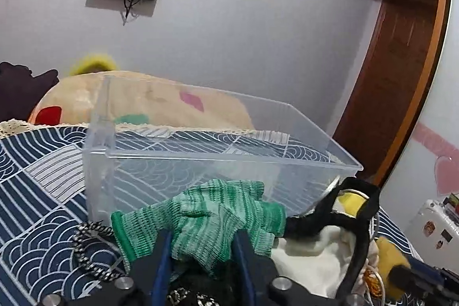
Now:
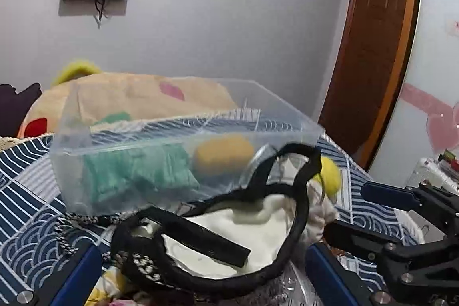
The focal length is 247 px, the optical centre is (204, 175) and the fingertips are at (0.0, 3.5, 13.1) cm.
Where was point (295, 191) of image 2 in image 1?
[355, 226]
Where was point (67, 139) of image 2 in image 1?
[95, 136]
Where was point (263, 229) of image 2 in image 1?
[316, 261]
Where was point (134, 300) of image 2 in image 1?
out of view
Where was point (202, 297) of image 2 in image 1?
out of view
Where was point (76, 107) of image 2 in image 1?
[105, 102]
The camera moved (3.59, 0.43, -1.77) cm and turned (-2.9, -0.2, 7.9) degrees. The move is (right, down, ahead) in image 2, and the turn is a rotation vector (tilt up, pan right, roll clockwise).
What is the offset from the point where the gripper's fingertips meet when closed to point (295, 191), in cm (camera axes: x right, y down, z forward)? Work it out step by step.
Same point in image 1: (355, 226)
Lens distortion: too large to triangulate
Estimated depth ≈ 14.1 cm
Right of the camera ≈ 5.5 cm
Down from the camera ≈ 1.0 cm
From the fingertips = (right, down, depth) − fingertips = (5.5, 1.0, 14.1) − (0.0, 3.5, 13.1) = (5.5, -2.5, 1.0) cm
If I closed now, would that point be between the fingertips? no
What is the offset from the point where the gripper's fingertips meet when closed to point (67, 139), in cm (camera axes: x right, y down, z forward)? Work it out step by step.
Same point in image 1: (95, 136)
Lens distortion: too large to triangulate
Estimated depth ≈ 18.6 cm
Right of the camera ≈ -11.7 cm
Down from the camera ≈ -3.1 cm
From the fingertips = (right, down, depth) − fingertips = (-11.7, -3.1, 18.6) − (0.0, 3.5, 13.1) = (-11.7, -6.6, 5.5) cm
If I closed now, would that point be between the fingertips? no
